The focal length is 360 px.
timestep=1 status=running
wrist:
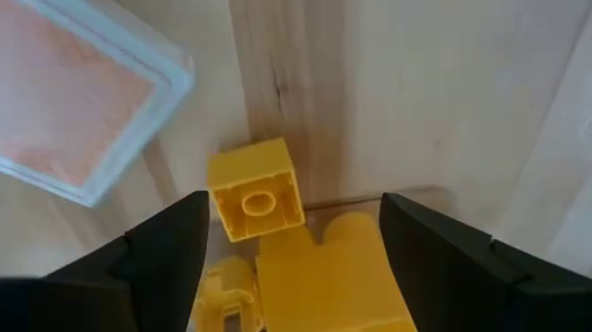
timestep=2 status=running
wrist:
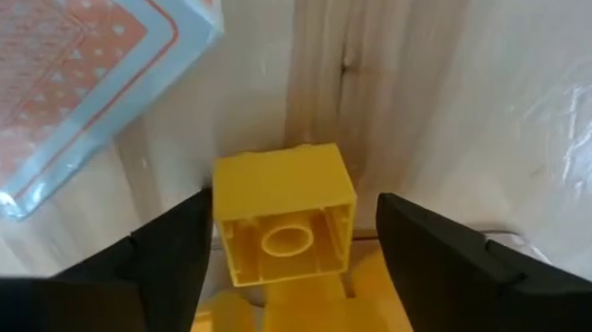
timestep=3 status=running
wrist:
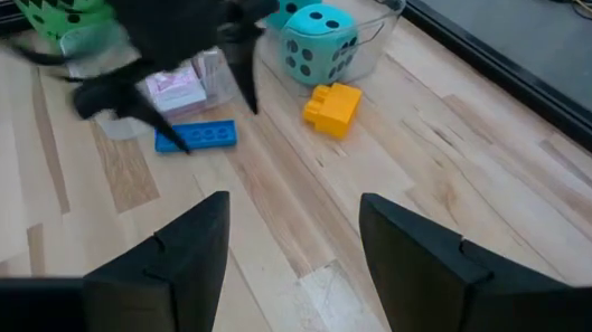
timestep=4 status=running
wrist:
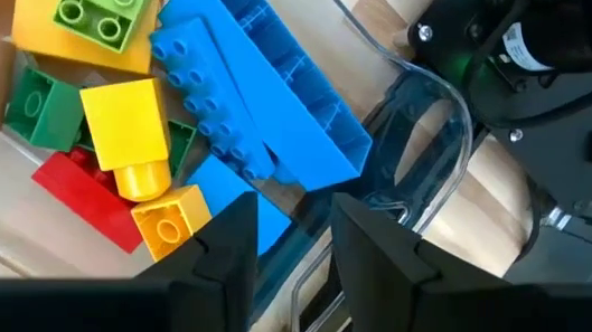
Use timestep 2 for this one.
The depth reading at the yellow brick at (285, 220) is 89 mm.
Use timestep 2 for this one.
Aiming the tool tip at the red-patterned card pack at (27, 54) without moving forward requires 47 mm left and 49 mm up.
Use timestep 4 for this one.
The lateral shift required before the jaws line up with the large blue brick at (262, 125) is 10 mm left.
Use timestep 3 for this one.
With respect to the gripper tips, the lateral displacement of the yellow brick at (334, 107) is 81 mm right.
